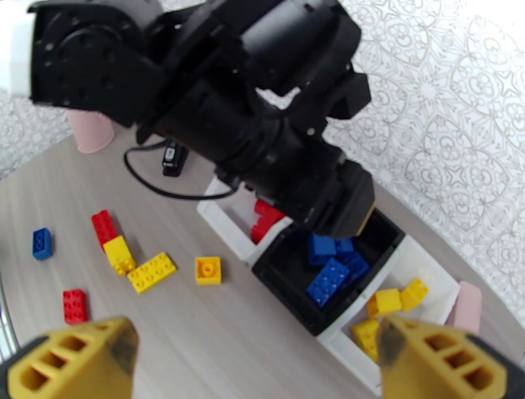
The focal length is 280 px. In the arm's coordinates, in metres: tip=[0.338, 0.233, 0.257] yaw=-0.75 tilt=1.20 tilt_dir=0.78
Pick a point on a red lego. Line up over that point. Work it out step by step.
Red lego: pixel (75, 306)
Going straight down, the gripper lands at: (243, 379)
Gap right in the image ≈ -0.227 m
Gap up in the image ≈ 0.059 m
Image right, in the arm's axes = (cos(yaw), sin(yaw)) = (cos(-0.75), sin(-0.75)) = (0.732, -0.682)
Image up, in the arm's axes = (-sin(yaw), cos(yaw)) = (0.682, 0.732)
Move = gap right * image right + gap up * image up = -0.227 * (0.732, -0.682) + 0.059 * (0.682, 0.732) = (-0.126, 0.198) m
Goal = tip + move = (0.338, 0.233) + (-0.126, 0.198) = (0.212, 0.431) m
Distance to move = sqrt((-0.126)^2 + 0.198^2) = 0.235 m
Lined up before moving (within 0.02 m)? 0.235 >= 0.02, so no
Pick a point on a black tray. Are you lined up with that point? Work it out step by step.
Black tray: pixel (289, 289)
Going straight down, the gripper lands at: (243, 379)
Gap right in the image ≈ 0.051 m
Gap up in the image ≈ 0.109 m
Image right, in the arm's axes = (cos(yaw), sin(yaw)) = (cos(-0.75), sin(-0.75)) = (0.732, -0.682)
Image up, in the arm's axes = (-sin(yaw), cos(yaw)) = (0.682, 0.732)
Move = gap right * image right + gap up * image up = 0.051 * (0.732, -0.682) + 0.109 * (0.682, 0.732) = (0.112, 0.045) m
Goal = tip + move = (0.338, 0.233) + (0.112, 0.045) = (0.450, 0.278) m
Distance to move = sqrt(0.112^2 + 0.045^2) = 0.121 m
Lined up (within 0.02 m)? 0.121 >= 0.02, so no
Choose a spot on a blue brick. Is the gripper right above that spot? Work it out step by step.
Blue brick: pixel (334, 273)
Going straight down, the gripper lands at: (243, 379)
Gap right in the image ≈ 0.112 m
Gap up in the image ≈ 0.130 m
Image right, in the arm's axes = (cos(yaw), sin(yaw)) = (cos(-0.75), sin(-0.75)) = (0.732, -0.682)
Image up, in the arm's axes = (-sin(yaw), cos(yaw)) = (0.682, 0.732)
Move = gap right * image right + gap up * image up = 0.112 * (0.732, -0.682) + 0.130 * (0.682, 0.732) = (0.171, 0.019) m
Goal = tip + move = (0.338, 0.233) + (0.171, 0.019) = (0.509, 0.252) m
Distance to move = sqrt(0.171^2 + 0.019^2) = 0.172 m
Lined up (within 0.02 m)? 0.172 >= 0.02, so no
